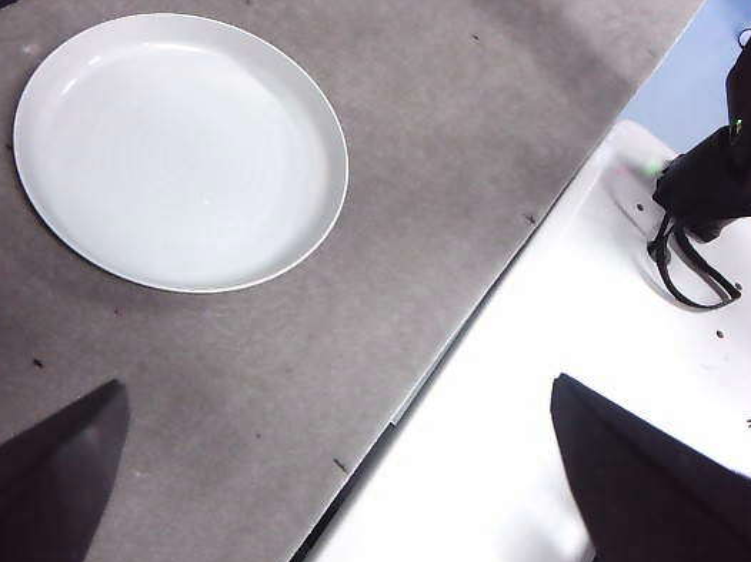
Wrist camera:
1. How far ahead of your fingertips is the plate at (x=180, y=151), counting only the way the gripper faces?
The forward distance from the fingertips along the tool axis to the plate is 27.5 cm.
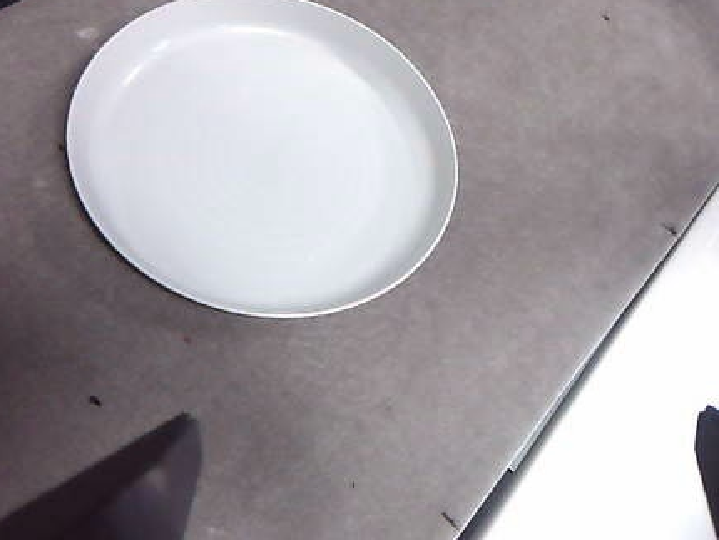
2. How far ahead of your fingertips is the plate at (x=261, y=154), counting only the way the gripper faces?
The forward distance from the fingertips along the tool axis to the plate is 27.4 cm.
